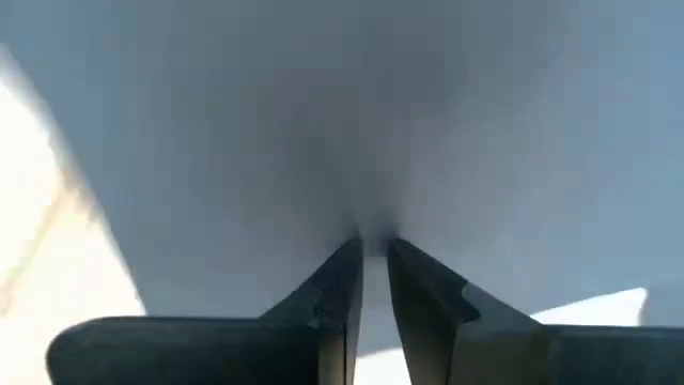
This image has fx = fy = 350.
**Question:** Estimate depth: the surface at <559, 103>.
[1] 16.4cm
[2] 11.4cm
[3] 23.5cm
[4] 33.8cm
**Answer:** 2

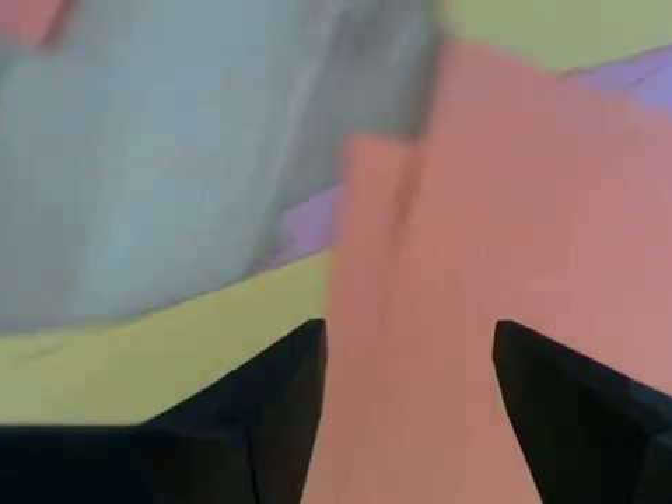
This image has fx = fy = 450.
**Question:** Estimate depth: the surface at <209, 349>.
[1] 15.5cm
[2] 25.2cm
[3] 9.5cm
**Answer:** 1

